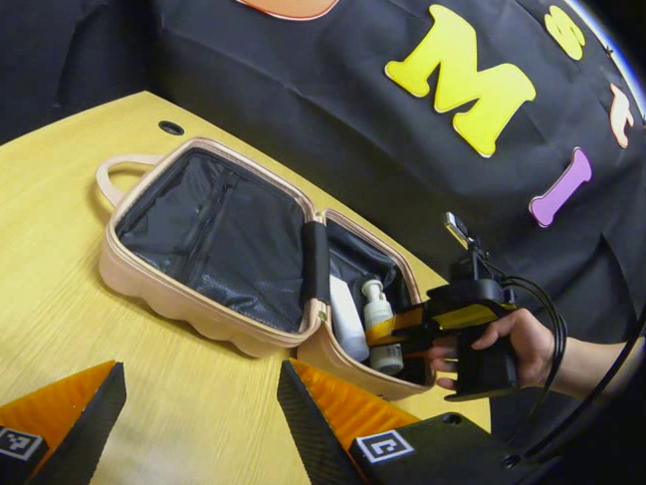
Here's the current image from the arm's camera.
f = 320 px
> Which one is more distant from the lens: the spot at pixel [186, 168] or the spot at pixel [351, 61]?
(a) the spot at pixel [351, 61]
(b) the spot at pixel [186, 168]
a
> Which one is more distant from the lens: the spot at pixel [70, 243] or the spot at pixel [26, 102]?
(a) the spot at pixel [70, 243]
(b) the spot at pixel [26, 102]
b
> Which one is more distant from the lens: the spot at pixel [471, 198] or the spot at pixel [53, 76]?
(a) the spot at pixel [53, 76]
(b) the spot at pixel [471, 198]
b
